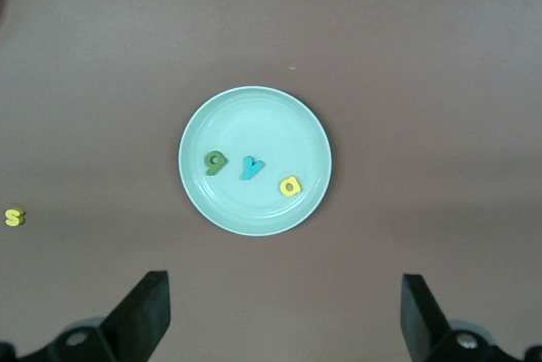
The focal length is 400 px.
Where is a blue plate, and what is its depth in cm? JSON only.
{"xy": [269, 139], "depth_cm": 52.5}
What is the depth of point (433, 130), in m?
0.524
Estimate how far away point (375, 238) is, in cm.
54.9
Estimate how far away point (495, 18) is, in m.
0.499
